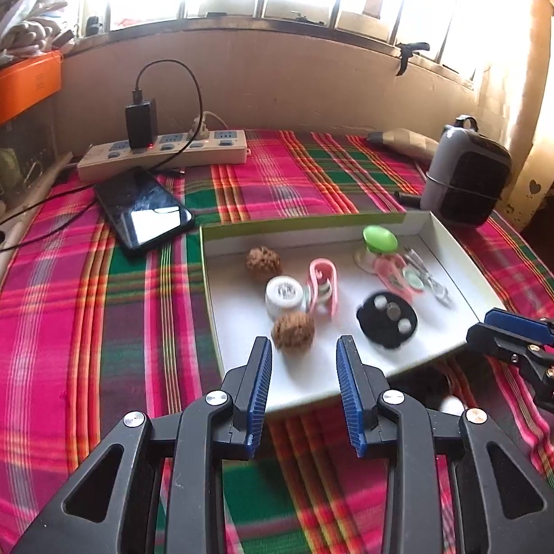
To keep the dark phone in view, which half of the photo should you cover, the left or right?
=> right
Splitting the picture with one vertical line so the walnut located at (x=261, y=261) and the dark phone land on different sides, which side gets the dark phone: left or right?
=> left
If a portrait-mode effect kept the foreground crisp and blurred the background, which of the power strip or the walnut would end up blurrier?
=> the power strip
